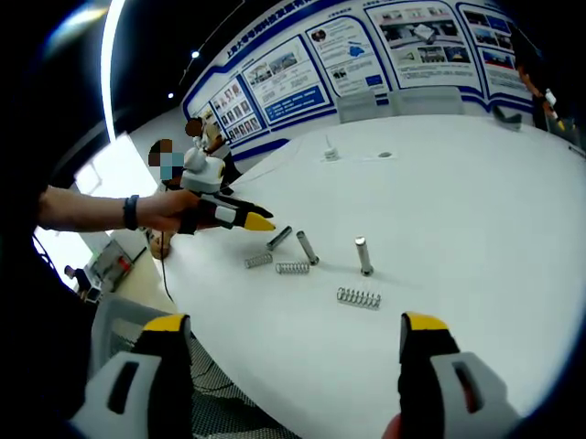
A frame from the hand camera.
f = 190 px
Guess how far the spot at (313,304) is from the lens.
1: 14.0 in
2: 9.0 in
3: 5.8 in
2

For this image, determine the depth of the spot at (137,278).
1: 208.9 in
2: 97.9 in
2

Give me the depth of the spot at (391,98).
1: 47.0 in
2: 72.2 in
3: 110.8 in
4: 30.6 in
4

